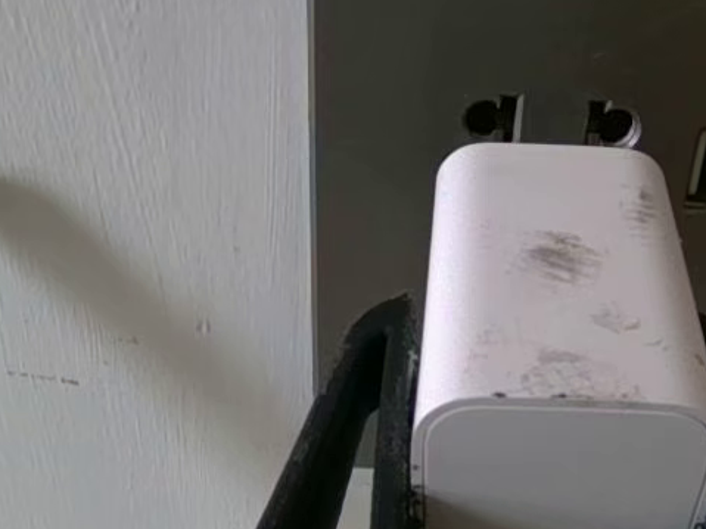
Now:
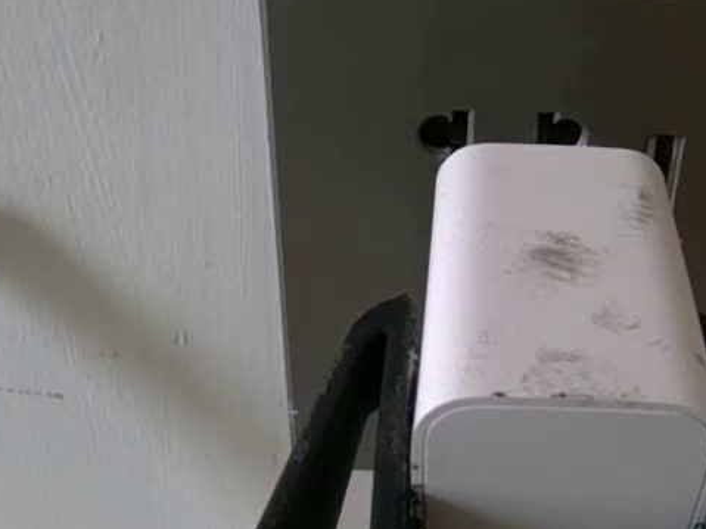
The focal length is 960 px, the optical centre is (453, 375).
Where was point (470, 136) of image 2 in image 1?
[518, 123]
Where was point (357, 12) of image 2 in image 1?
out of view
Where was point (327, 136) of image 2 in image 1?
[370, 118]
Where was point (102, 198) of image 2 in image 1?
[129, 176]
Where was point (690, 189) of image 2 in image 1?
out of view
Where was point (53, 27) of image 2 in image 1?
out of view
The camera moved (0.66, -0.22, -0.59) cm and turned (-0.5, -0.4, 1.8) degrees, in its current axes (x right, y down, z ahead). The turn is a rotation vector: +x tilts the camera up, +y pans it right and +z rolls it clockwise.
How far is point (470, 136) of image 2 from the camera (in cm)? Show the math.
In image 1: (518, 123)
Lens distortion: small
Corrected for the turn = (518, 123) rotated by (0.5, 0.4, -1.8) degrees = (517, 112)
Shift in x = 517 − 470 = 47 px
Pixels from centre = 517 − 453 = 64 px
Depth = (focal length × move right − pixels from centre × move ahead) ÷ shift = (960 × 0.66 − 64 × (-0.59)) ÷ 47 = (633.6 − (-37.76)) ÷ 47 = 671.36 ÷ 47 = 14.3 cm
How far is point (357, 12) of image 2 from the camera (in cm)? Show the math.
In image 1: out of view, so can't triangulate
Depth ≈ 13.6 cm
